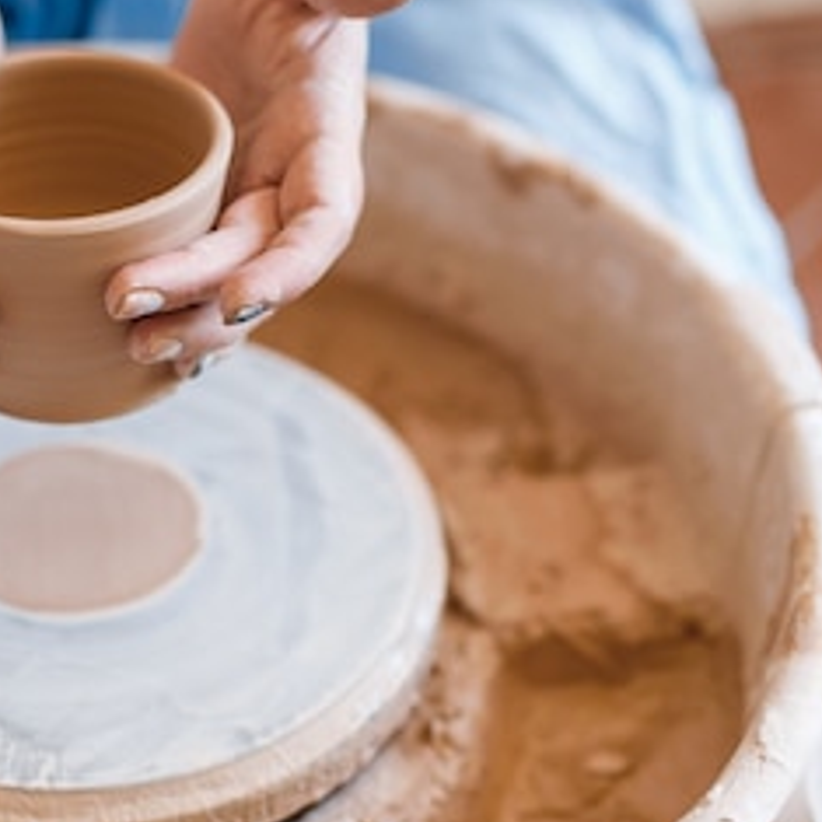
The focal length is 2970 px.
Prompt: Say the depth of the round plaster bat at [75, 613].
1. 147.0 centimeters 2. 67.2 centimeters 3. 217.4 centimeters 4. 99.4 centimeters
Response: 4

